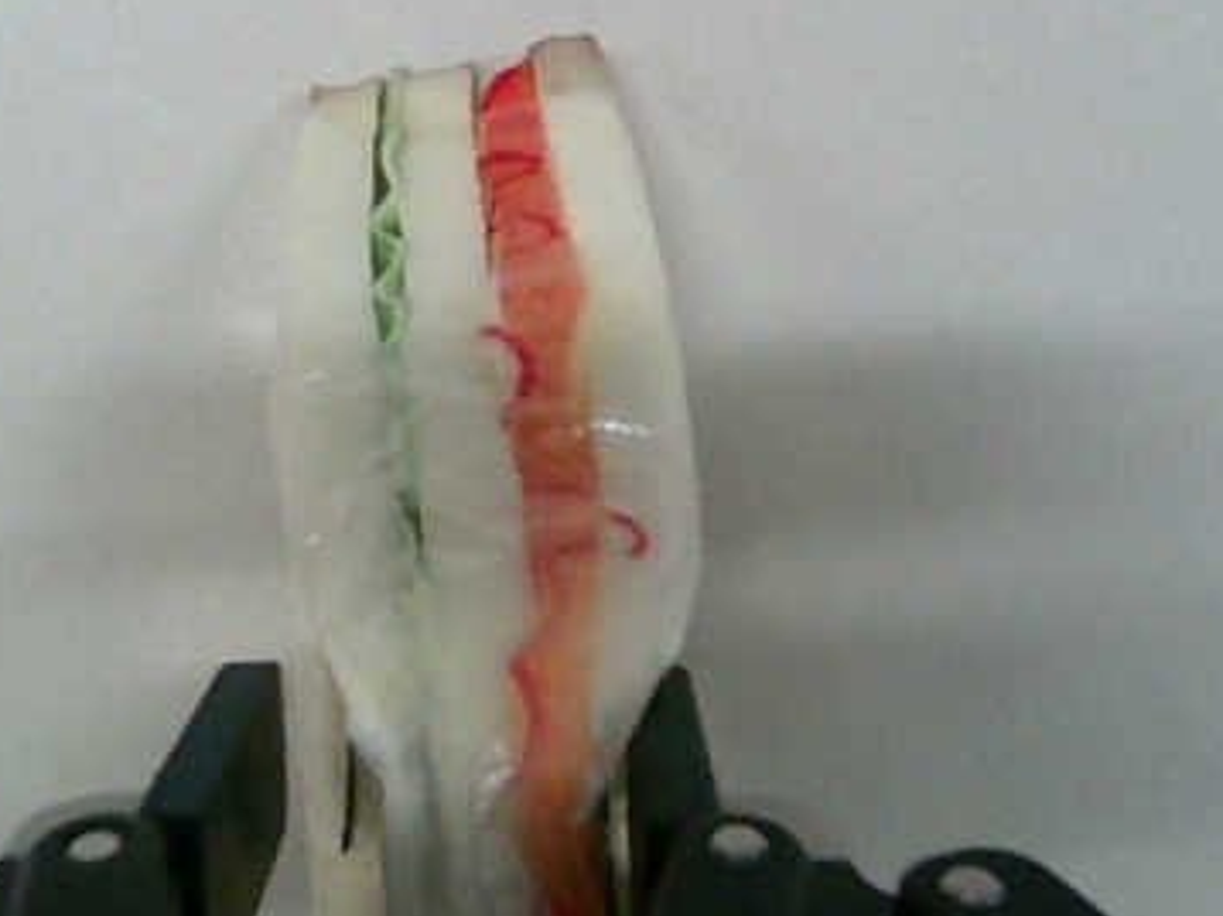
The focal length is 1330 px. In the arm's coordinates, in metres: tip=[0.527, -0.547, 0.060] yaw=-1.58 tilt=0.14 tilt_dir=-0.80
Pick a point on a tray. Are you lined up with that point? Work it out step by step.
Tray: at (1098, 83)
Spot straight below the gripper: (461, 729)
Error right in the image ≈ 0.106 m
Error up in the image ≈ 0.083 m
Image right, in the arm's axes = (cos(yaw), sin(yaw)) = (cos(-1.58), sin(-1.58)) = (-0.009, -1.000)
Image up, in the arm's axes = (-sin(yaw), cos(yaw)) = (1.000, -0.009)
Move = error right × image right + error up × image up = 0.106 × (-0.009, -1.000) + 0.083 × (1.000, -0.009) = (0.082, -0.107) m
New position = tip + move = (0.527, -0.547) + (0.082, -0.107) = (0.609, -0.654) m
Length of the move = √(0.082² + (-0.107)²) = 0.135 m
Lined up (within 0.02 m)? 0.135 ≥ 0.02, so no
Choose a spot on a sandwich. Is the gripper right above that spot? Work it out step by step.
Sandwich: at (483, 524)
Spot straight below the gripper: (461, 729)
Error right in the image ≈ 0.003 m
Error up in the image ≈ 0.028 m
Image right, in the arm's axes = (cos(yaw), sin(yaw)) = (cos(-1.58), sin(-1.58)) = (-0.009, -1.000)
Image up, in the arm's axes = (-sin(yaw), cos(yaw)) = (1.000, -0.009)
Move = error right × image right + error up × image up = 0.003 × (-0.009, -1.000) + 0.028 × (1.000, -0.009) = (0.028, -0.003) m
New position = tip + move = (0.527, -0.547) + (0.028, -0.003) = (0.555, -0.550) m
Length of the move = √(0.028² + (-0.003)²) = 0.028 m
Lined up (within 0.02 m)? 0.028 ≥ 0.02, so no
